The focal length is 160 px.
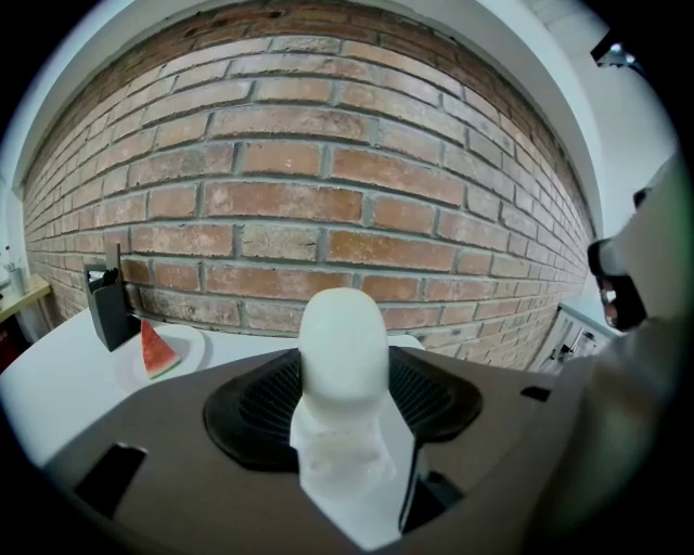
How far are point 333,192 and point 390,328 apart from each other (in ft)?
0.816

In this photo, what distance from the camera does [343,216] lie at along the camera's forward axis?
0.712 ft

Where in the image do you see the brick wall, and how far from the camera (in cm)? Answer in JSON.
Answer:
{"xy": [324, 183], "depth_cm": 20.0}

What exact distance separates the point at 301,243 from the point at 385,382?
7.49 inches

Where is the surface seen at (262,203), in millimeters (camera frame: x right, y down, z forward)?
(-110, -96, 193)

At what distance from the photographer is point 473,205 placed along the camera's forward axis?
24.7 centimetres

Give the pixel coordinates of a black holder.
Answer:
(110, 313)

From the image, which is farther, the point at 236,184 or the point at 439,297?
the point at 439,297

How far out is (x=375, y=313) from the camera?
0.328 feet

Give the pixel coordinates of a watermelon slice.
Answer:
(155, 350)

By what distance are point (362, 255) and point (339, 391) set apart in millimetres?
188

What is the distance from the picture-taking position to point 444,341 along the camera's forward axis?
0.333 meters

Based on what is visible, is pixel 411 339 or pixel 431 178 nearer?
pixel 431 178

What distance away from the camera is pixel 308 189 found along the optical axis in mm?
199

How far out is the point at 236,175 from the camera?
0.174 meters

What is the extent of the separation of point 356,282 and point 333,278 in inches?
1.42

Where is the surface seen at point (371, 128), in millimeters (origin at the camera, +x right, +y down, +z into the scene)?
(36, -210, 185)

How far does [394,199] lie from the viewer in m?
0.222

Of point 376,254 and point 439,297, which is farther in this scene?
point 439,297

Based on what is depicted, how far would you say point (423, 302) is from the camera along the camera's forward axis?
0.286m

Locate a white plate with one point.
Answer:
(193, 348)
